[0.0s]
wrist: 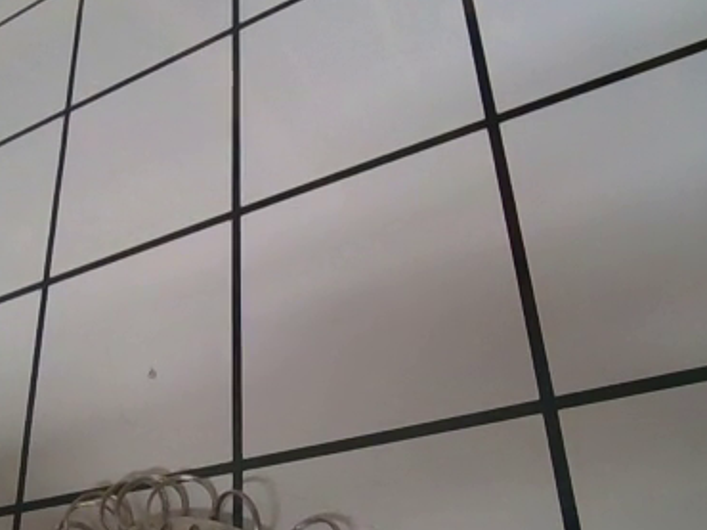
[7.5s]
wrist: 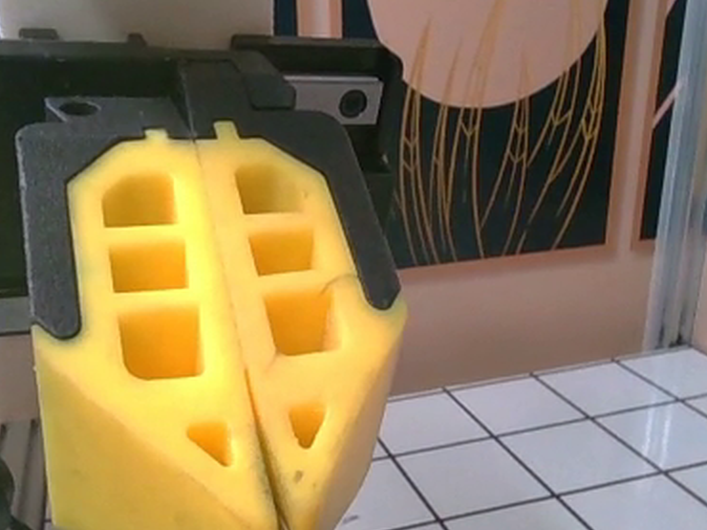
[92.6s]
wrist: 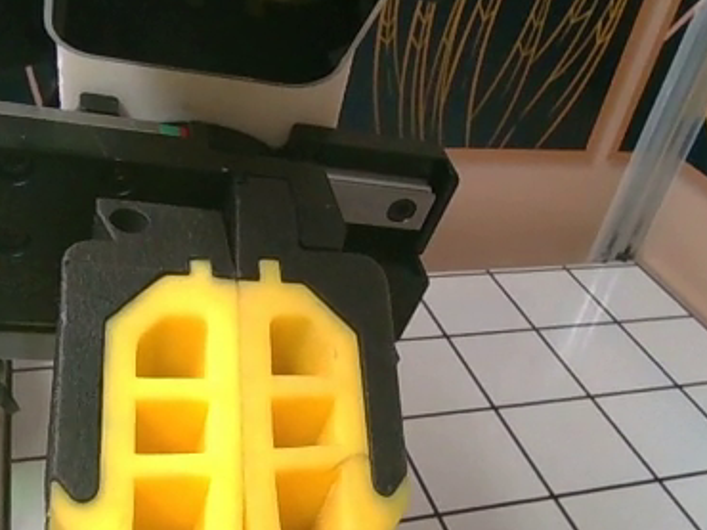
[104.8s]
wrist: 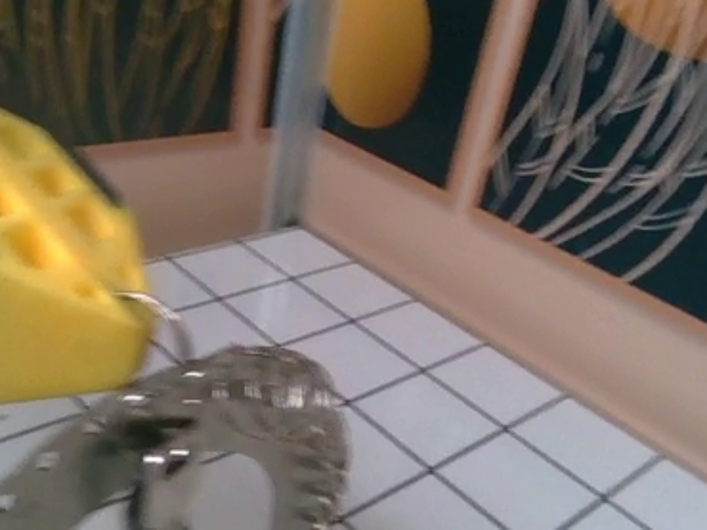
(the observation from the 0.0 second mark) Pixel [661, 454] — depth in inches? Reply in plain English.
The estimated depth of pixel [661, 454] from the camera is 7.5 in.
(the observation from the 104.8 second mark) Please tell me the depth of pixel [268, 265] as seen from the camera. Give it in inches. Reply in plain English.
The camera is separated from pixel [268, 265] by 34.2 in.
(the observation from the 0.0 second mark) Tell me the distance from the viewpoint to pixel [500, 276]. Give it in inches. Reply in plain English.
Pixel [500, 276] sits 9.2 in from the camera.
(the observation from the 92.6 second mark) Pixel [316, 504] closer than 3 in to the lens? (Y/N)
N
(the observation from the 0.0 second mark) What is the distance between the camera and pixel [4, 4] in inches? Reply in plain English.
The camera is separated from pixel [4, 4] by 18.0 in.
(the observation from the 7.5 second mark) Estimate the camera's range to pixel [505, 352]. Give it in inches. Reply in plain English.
The distance from the camera to pixel [505, 352] is 34.8 in.
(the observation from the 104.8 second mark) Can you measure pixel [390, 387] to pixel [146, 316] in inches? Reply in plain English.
The straight-line distance between pixel [390, 387] and pixel [146, 316] is 22.1 in.
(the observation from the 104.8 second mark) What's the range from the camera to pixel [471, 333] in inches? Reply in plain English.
The estimated depth of pixel [471, 333] from the camera is 32.1 in.
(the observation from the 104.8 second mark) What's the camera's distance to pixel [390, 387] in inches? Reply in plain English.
Pixel [390, 387] appears at a camera distance of 27.4 in.
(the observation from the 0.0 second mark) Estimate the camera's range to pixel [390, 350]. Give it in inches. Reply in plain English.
Pixel [390, 350] has a depth from the camera of 9.3 in.
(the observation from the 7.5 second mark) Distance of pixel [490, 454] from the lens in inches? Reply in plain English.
Pixel [490, 454] lies at roughly 26.1 in from the camera.
